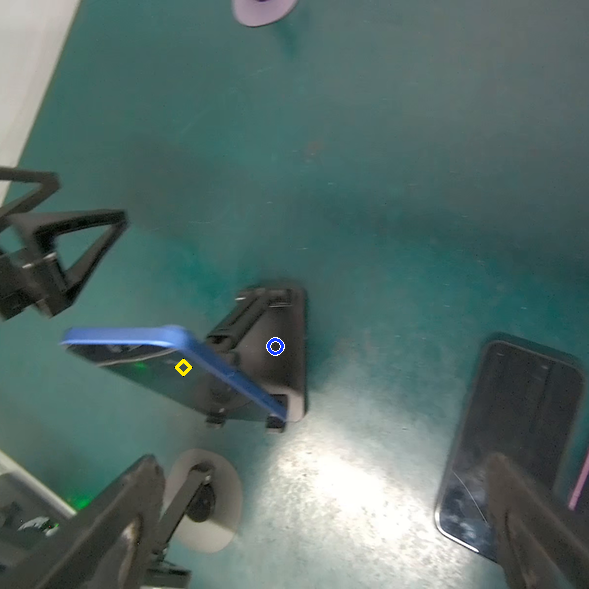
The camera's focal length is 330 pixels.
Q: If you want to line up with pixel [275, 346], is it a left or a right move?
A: Left
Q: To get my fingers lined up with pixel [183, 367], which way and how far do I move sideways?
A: 0.069 metres to the left
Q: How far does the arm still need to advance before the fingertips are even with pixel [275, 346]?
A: ~0.194 metres
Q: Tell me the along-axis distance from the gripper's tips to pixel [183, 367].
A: ~0.073 metres
